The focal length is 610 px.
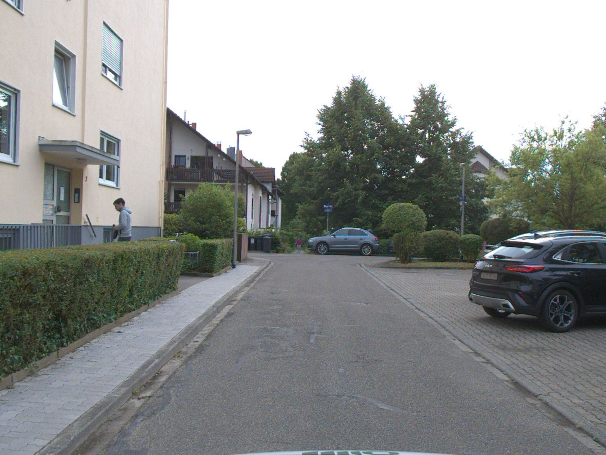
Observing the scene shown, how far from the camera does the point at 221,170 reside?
177 ft

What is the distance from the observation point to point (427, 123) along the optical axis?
135ft

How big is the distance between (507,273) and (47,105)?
9880 mm

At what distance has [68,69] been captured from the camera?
14677 millimetres

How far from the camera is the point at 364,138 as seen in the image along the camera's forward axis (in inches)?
1554

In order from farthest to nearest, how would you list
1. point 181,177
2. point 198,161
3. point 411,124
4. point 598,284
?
point 198,161
point 181,177
point 411,124
point 598,284

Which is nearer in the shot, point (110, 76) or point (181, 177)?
point (110, 76)

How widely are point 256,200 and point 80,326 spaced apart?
183 ft

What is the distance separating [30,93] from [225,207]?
9.80m

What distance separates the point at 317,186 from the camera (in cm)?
4003

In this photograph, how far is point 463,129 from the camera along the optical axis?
1661 inches

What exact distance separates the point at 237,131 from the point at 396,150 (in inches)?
849

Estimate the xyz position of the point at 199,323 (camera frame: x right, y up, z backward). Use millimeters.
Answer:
(-1574, -1382, -9303)

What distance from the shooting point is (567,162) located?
24.0m

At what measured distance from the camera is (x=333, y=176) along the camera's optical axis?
39.5 m

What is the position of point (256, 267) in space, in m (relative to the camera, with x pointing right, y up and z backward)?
(-1.67, -1.39, -22.42)

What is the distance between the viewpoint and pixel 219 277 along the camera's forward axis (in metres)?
17.2

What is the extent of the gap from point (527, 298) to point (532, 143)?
20.9 metres

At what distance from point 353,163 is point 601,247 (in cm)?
2937

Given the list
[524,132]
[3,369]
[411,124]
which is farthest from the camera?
[411,124]

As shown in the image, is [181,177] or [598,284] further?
[181,177]

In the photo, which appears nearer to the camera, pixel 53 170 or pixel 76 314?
pixel 76 314

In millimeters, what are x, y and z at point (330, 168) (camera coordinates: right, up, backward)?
(1723, 3571, -38706)
